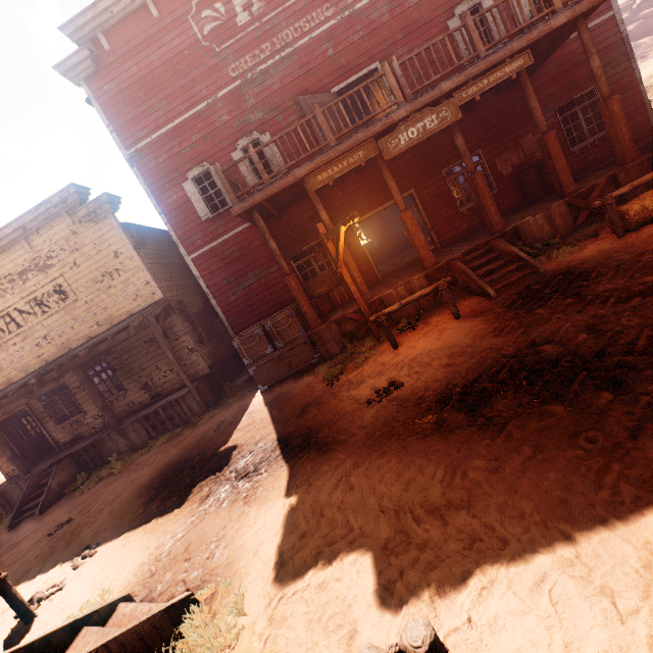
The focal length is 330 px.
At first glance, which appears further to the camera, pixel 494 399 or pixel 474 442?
pixel 494 399

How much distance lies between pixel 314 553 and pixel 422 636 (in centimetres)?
218

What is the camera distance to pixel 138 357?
41.0ft

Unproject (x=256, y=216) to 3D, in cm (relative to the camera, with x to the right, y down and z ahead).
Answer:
(-191, -300, 893)

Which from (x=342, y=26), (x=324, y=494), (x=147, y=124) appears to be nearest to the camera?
(x=324, y=494)

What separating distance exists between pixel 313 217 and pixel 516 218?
6.31 m

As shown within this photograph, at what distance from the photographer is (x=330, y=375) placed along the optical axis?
7.90 m

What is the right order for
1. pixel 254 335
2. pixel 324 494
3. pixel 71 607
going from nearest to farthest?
1. pixel 324 494
2. pixel 71 607
3. pixel 254 335

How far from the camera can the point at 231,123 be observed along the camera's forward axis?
11.0m

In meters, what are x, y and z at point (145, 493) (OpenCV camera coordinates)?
(-3.86, 3.56, 6.96)

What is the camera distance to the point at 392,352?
7324 mm

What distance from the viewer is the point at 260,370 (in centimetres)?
973

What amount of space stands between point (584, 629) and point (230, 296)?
11800 millimetres

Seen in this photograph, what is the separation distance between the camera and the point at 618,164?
28.3ft

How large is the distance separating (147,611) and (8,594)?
2795 mm

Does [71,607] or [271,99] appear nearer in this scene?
[71,607]

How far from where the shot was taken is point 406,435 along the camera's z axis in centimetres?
419

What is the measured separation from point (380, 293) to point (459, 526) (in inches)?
282

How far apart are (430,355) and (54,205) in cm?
1336

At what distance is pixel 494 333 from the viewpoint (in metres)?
5.65

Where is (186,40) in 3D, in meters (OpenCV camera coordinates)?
(-4.55, -9.29, 10.59)

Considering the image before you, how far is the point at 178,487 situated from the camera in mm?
6410
